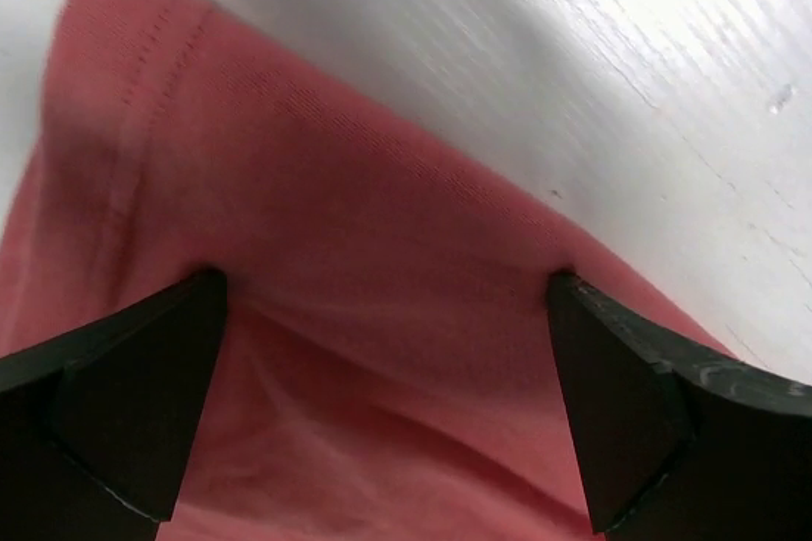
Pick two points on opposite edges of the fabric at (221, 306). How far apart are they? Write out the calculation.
Actual size ≈ 19.3 cm
Edges: (21, 186), (589, 529)
Size in the image = √((589 - 21)² + (529 - 186)²) = 664 px
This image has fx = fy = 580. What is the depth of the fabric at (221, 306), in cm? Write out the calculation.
Distance = focal length × actual size / size in the image = 580 × 19.3 / 664 = 16.9 cm
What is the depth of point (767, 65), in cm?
12.3
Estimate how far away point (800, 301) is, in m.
0.153
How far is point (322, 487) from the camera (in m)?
0.175
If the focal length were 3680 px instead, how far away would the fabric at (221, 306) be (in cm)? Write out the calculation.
Distance = focal length × actual size / size in the image = 3680 × 19.3 / 664 = 107.0 cm
